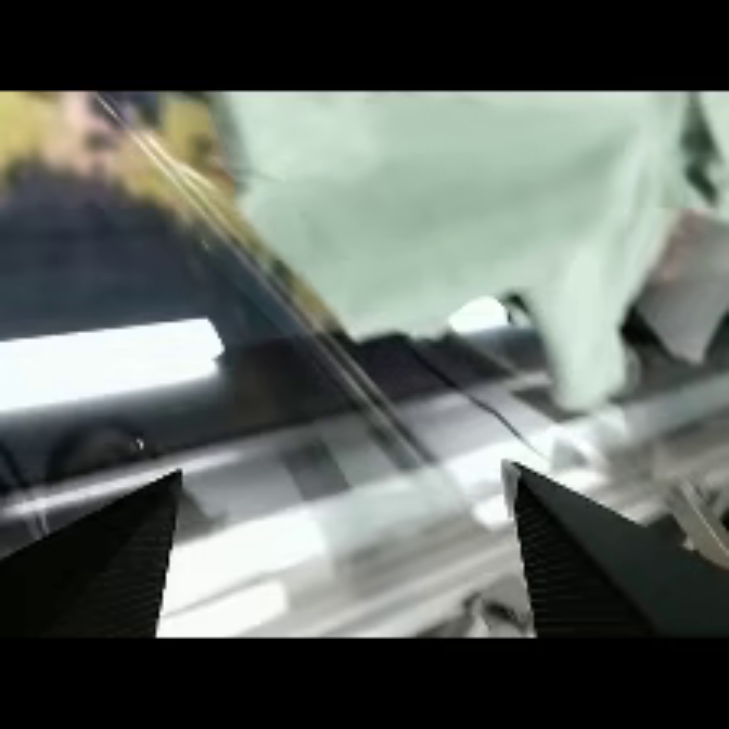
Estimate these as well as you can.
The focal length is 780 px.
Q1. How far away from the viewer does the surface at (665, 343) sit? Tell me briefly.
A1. Close to 0.444 m.

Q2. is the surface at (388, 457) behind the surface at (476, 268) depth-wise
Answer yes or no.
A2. yes

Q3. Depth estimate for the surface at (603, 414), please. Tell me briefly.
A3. 0.439 m from the camera.

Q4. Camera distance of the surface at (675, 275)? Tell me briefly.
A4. It's roughly 0.399 m from the lens.

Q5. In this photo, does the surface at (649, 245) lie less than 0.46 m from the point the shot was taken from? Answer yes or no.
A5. yes

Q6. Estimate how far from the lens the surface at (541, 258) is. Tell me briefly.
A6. Maybe 0.290 m.

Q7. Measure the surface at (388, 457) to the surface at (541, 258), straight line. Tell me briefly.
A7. Around 0.111 m, point to point.

